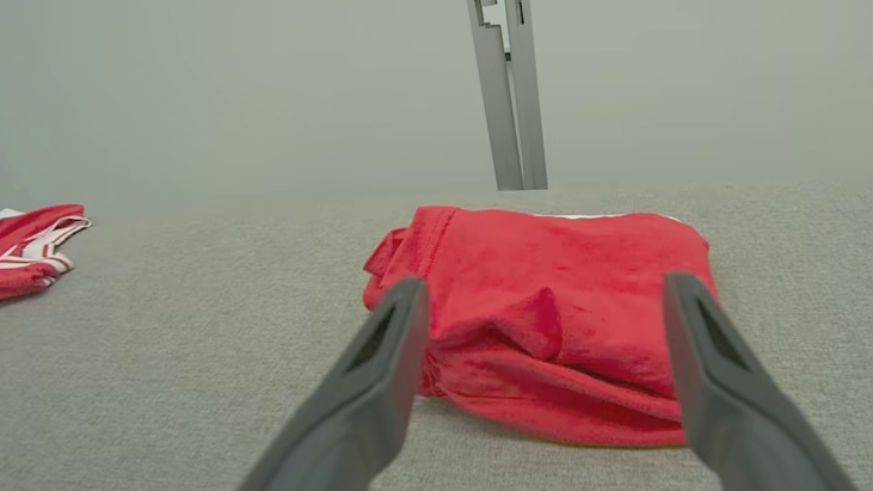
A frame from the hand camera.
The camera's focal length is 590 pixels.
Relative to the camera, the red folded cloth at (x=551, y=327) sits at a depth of 9.8 inches.
